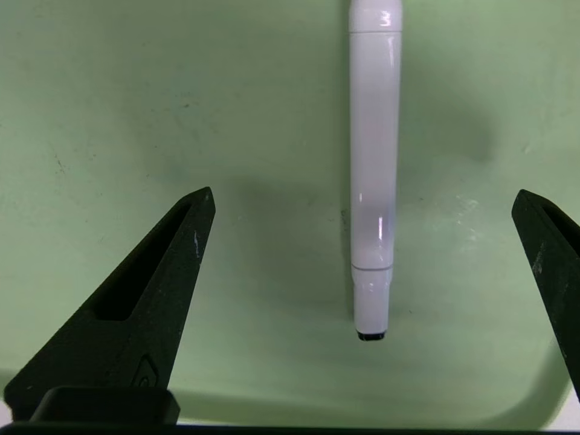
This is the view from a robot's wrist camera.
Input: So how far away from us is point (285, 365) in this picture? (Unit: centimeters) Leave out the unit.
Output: 18.9
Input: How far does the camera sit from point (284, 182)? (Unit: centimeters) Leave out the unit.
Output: 15.0
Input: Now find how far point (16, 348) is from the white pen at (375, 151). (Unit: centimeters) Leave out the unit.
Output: 20.2
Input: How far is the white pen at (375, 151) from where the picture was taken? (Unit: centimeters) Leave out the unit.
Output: 12.6
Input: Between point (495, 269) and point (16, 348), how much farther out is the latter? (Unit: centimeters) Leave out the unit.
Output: 5.4
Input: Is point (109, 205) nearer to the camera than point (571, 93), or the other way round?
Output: point (571, 93)
